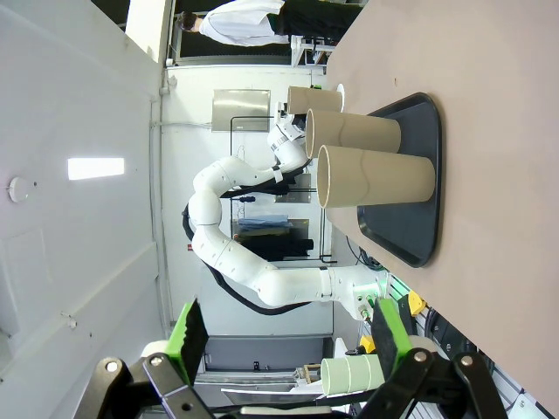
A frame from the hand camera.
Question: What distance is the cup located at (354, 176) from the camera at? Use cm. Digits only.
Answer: 38.9

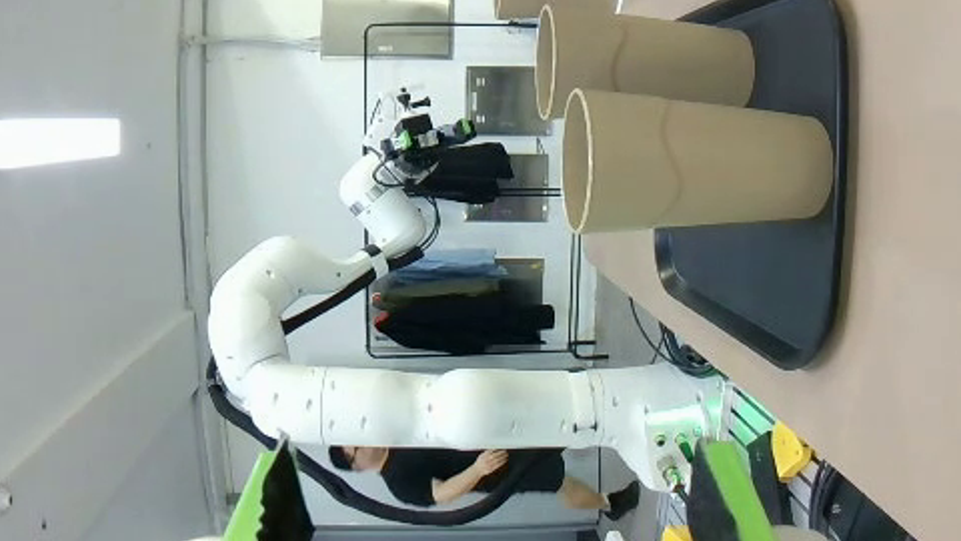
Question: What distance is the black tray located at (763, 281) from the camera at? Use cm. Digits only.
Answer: 50.9

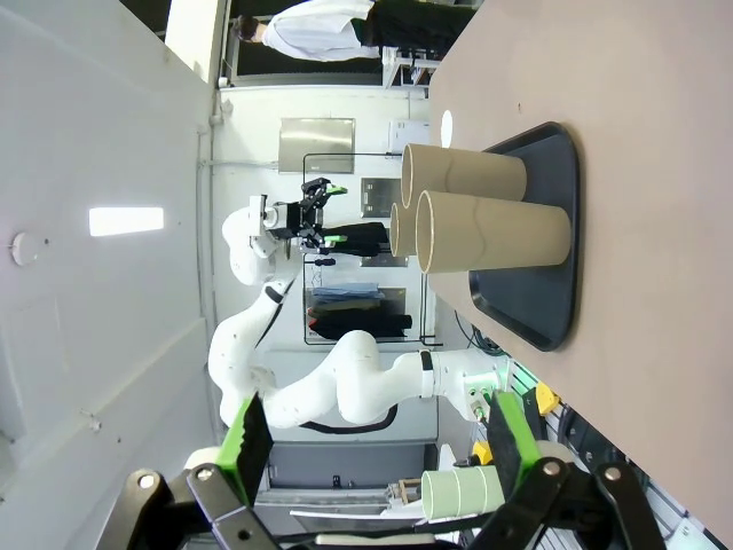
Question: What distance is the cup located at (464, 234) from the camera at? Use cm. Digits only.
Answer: 38.8

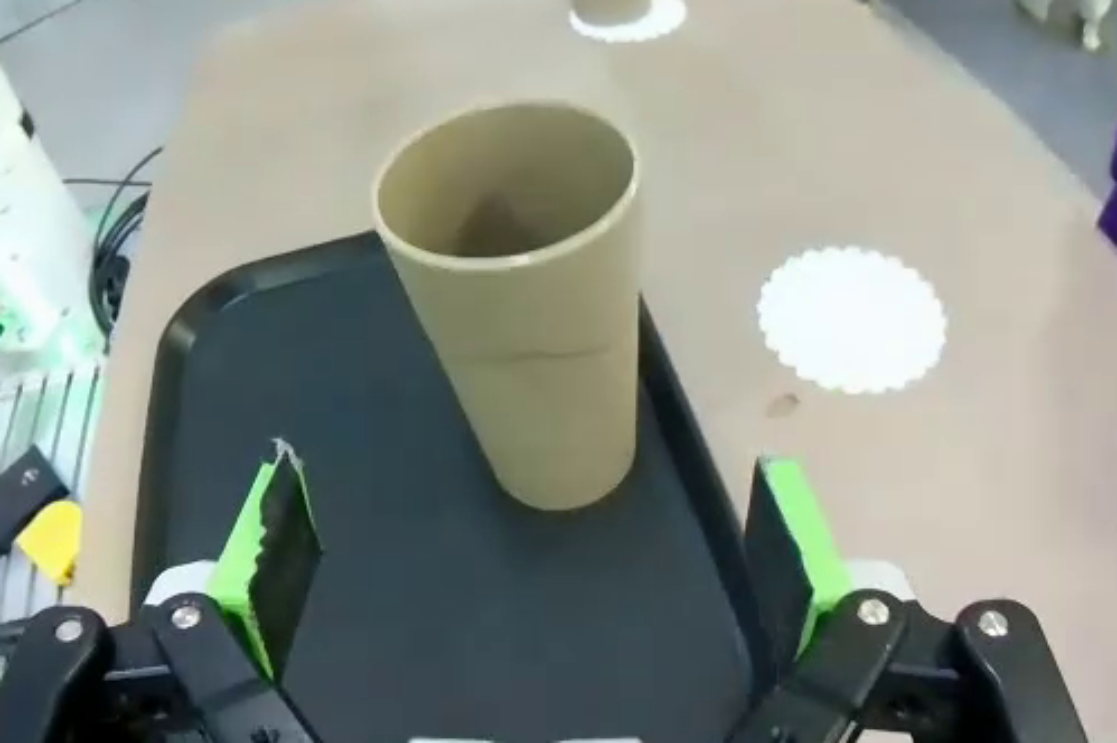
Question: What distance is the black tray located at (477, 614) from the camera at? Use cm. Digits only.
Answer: 30.0

